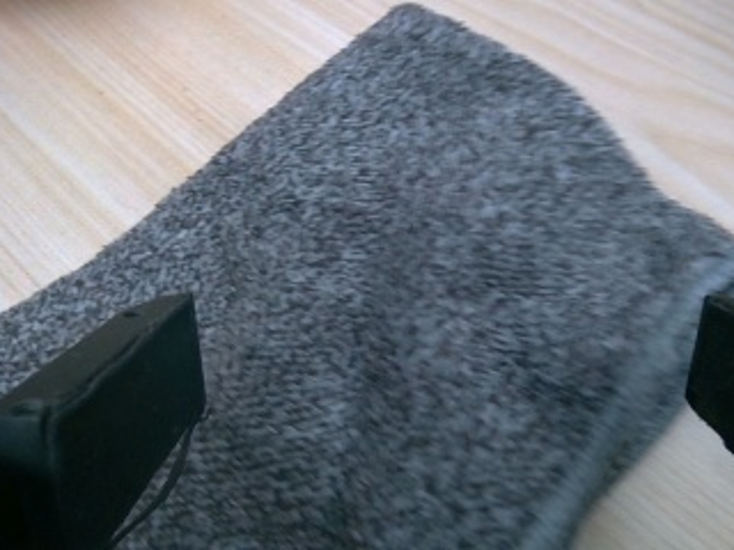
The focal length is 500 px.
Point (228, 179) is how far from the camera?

In camera coordinates, point (228, 179) has a depth of 15.0 centimetres.

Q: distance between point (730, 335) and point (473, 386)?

The Euclidean distance from point (730, 335) to point (473, 386) measures 5.1 centimetres.

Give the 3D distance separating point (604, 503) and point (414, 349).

distance from point (604, 503) to point (414, 349) is roughly 5.9 centimetres

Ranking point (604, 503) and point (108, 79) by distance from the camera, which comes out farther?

Of point (604, 503) and point (108, 79), the one with the larger depth is point (108, 79).

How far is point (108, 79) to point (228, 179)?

The 3D distance between point (108, 79) and point (228, 179) comes to 7.1 centimetres.

